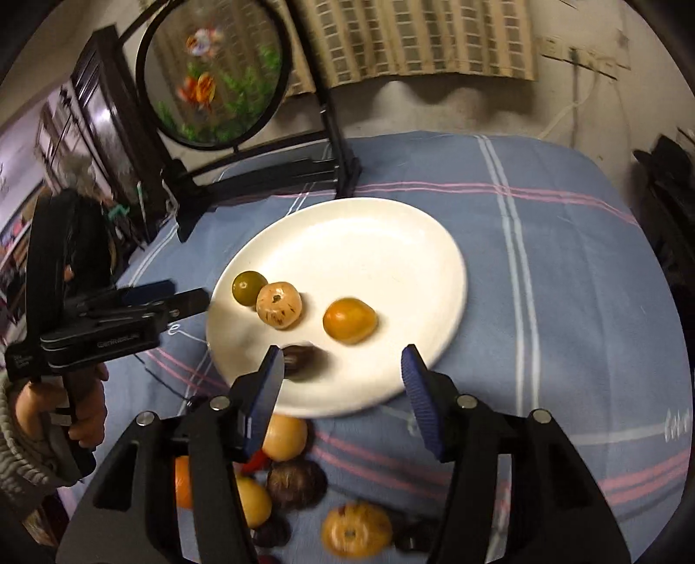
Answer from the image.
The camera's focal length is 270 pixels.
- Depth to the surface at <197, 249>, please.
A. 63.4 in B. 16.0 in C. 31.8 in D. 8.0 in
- B
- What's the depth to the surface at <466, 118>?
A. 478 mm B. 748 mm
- B
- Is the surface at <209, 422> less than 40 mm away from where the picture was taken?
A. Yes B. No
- B
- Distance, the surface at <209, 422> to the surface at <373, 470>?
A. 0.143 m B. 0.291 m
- A
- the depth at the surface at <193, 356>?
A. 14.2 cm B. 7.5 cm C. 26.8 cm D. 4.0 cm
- C
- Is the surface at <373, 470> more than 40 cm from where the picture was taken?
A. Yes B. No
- B
